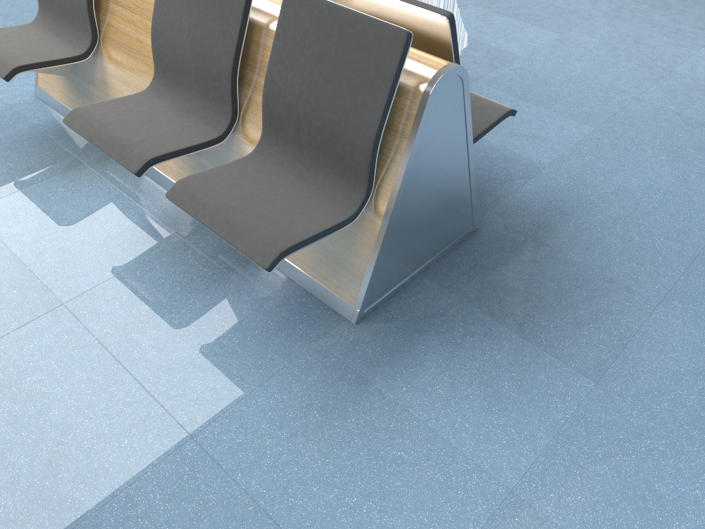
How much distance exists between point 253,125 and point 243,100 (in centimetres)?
10

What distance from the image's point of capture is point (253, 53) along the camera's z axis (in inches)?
83.1

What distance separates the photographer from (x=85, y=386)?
1.84 metres

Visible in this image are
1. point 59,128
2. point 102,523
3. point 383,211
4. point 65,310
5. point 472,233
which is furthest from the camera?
point 59,128

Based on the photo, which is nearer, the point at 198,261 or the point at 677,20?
the point at 198,261

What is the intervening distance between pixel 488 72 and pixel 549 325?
1.97 metres

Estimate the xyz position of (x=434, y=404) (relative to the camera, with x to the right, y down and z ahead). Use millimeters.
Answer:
(246, 419, 1826)

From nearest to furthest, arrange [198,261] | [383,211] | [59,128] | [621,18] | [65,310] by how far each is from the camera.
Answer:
[383,211]
[65,310]
[198,261]
[59,128]
[621,18]

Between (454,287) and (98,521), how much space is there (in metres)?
1.33

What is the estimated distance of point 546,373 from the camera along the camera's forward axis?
1.92 m

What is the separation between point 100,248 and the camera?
230 centimetres

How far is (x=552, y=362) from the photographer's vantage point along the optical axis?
1958 mm

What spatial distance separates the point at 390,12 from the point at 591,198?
128 cm

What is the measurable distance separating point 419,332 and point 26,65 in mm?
1945

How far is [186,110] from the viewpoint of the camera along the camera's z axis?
231 centimetres

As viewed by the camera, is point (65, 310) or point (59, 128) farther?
point (59, 128)

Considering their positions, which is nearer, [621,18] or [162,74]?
[162,74]

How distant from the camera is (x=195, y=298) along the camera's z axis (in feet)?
6.96

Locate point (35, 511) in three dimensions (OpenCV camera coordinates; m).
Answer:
(-0.81, 0.63, 1.55)

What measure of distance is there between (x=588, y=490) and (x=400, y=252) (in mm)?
903

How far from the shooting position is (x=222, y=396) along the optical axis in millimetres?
1825

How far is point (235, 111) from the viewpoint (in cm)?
219

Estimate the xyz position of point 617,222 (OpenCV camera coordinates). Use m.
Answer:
(1.09, -0.17, 2.52)
